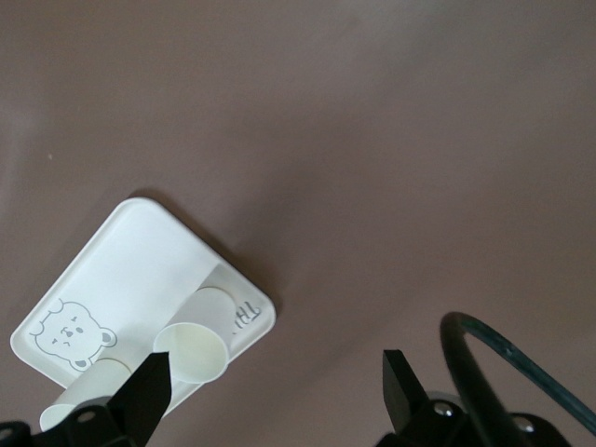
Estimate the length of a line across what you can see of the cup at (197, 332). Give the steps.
Actual size ≈ 7.1 cm
Edge pixels: (175, 314), (229, 359)
Apparent size = √((229 − 175)² + (359 − 314)²) = 70 px
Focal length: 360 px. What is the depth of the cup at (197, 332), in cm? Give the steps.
Depth = focal length × actual size ÷ apparent size = 360 × 7.1 ÷ 70 = 36.5 cm
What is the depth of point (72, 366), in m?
0.485
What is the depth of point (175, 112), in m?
0.353
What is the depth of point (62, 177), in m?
0.386
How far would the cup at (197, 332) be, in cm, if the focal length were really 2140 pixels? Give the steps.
Depth = focal length × actual size ÷ apparent size = 2140 × 7.1 ÷ 70 = 217.1 cm
